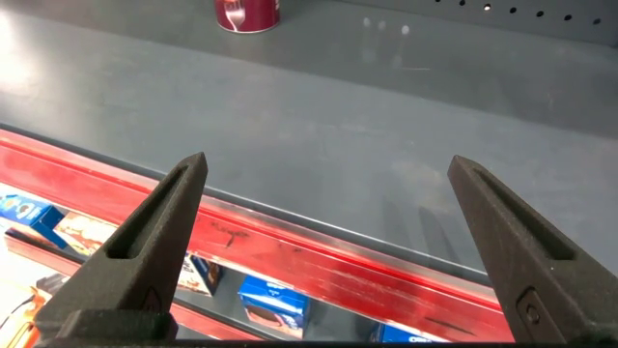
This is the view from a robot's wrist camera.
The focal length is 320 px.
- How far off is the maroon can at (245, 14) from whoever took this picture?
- 13 in from the camera.
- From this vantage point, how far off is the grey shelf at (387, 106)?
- Depth: 11 in.
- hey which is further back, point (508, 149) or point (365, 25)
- It would be point (365, 25).
